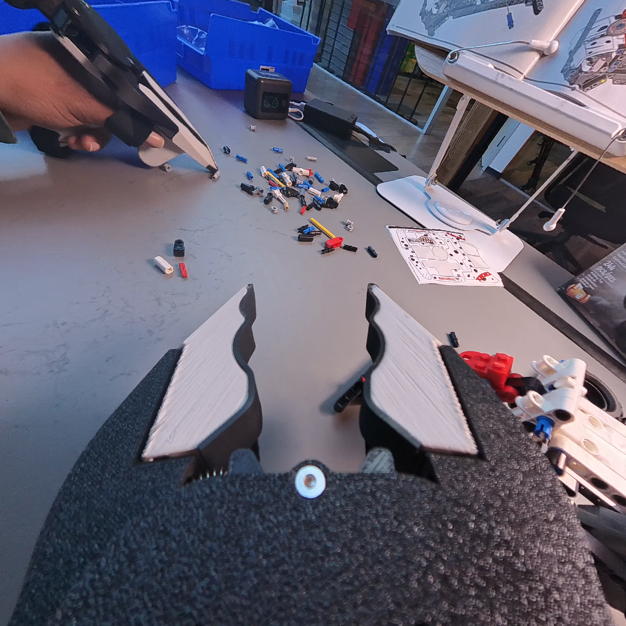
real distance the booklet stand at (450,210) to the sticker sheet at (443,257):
13.4 centimeters
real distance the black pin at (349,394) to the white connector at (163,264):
17.9 centimeters
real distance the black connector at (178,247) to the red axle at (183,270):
2.4 centimeters
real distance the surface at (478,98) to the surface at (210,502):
44.7 centimeters
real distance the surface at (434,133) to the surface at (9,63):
452.8 centimeters
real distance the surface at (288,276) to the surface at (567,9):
37.3 centimeters
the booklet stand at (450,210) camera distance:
42.3 centimeters
